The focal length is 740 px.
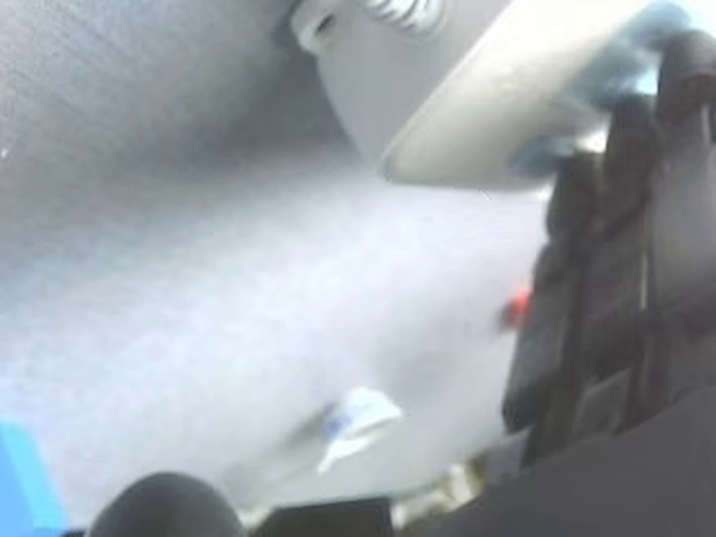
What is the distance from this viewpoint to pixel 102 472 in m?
0.32

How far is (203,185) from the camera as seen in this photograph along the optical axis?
0.19 meters

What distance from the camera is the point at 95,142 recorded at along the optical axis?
6.51 inches

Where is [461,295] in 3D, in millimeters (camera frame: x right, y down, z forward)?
(48, 13, 353)

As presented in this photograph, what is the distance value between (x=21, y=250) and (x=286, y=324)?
0.370ft

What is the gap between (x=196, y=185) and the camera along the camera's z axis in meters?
0.19

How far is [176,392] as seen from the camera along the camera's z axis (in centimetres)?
29.0

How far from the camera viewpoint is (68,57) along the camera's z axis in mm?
144

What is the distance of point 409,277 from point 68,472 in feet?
0.47

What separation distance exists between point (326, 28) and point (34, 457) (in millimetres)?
169

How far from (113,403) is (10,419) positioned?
0.104 feet

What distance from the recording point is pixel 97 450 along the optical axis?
30.2 cm

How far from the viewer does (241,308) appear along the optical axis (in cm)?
25.8

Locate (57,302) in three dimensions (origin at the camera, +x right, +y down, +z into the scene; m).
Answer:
(-0.072, 0.009, 0.207)

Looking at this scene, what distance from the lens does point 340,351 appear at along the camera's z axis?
1.111ft

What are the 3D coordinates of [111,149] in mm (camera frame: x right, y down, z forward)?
(-48, -24, 168)
